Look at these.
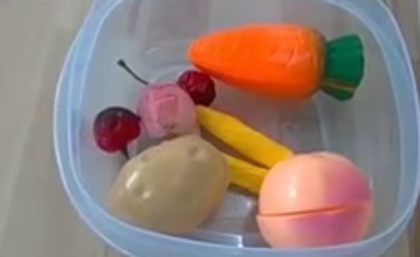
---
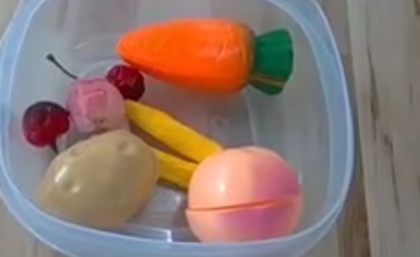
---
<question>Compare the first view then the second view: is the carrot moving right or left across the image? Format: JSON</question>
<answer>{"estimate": "left"}</answer>
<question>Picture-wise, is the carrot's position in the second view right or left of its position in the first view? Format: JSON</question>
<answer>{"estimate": "left"}</answer>
